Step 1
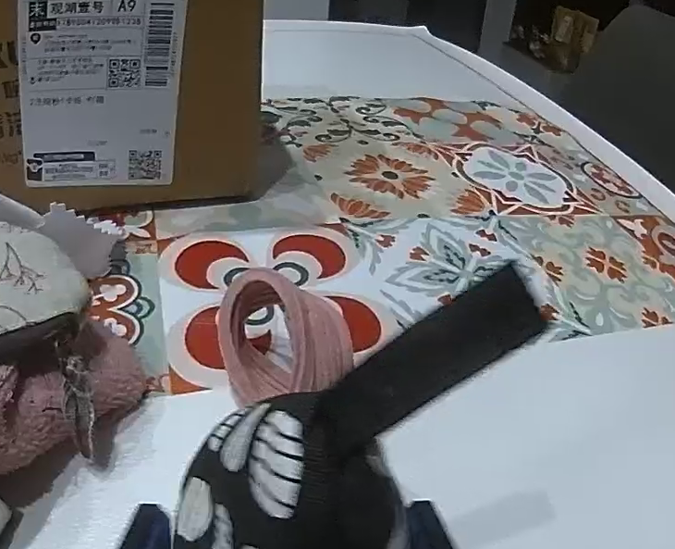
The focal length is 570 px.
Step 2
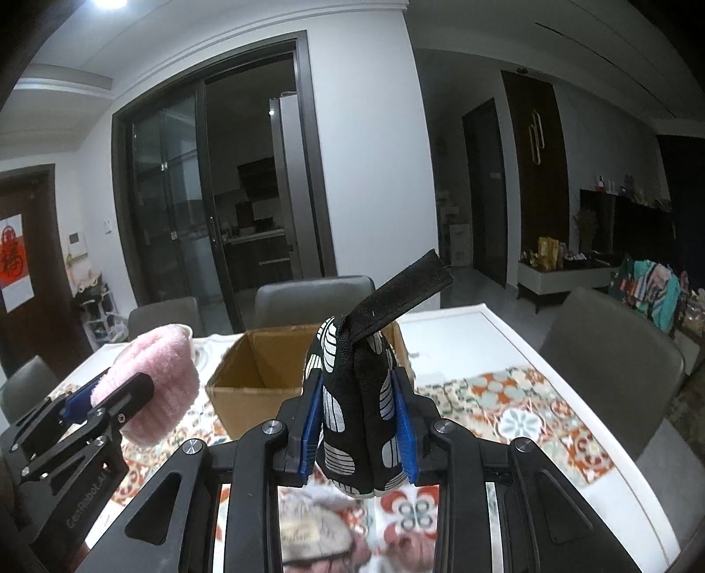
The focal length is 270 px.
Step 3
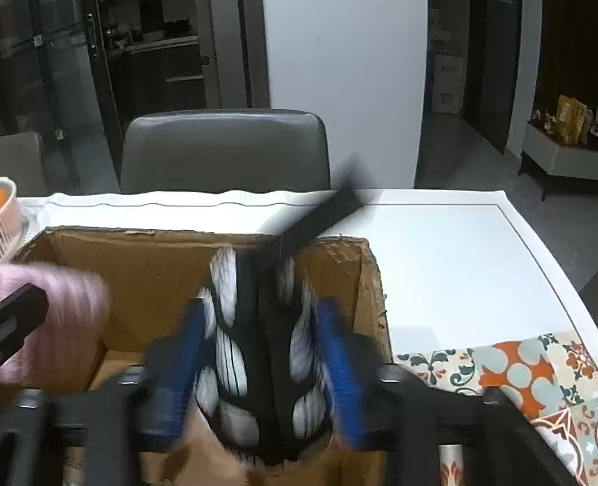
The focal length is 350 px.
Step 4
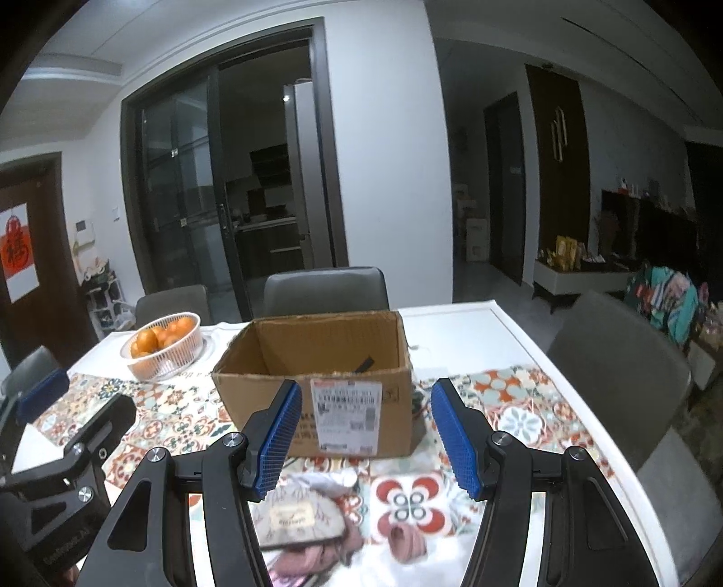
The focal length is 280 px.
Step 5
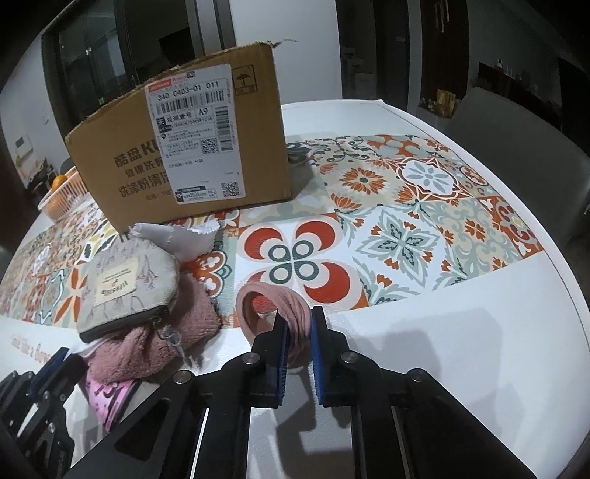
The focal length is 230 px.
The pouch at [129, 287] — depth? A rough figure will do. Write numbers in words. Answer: Twelve centimetres
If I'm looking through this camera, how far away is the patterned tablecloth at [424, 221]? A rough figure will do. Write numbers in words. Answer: Nineteen centimetres
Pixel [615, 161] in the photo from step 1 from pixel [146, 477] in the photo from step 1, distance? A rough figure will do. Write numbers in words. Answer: Forty-two centimetres
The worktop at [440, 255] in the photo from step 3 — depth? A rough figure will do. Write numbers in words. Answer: Forty-two centimetres
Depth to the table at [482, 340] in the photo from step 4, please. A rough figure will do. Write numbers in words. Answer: Fifty-seven centimetres
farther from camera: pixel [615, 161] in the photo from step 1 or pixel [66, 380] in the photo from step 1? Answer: Pixel [615, 161] in the photo from step 1
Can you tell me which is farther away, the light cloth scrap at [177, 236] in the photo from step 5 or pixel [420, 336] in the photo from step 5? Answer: The light cloth scrap at [177, 236] in the photo from step 5
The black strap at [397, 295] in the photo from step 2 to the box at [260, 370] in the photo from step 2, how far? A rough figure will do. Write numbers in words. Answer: Forty centimetres
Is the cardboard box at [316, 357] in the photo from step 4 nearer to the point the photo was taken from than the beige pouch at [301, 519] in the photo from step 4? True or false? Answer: False
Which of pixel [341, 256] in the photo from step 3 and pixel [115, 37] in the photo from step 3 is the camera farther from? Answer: Pixel [115, 37] in the photo from step 3
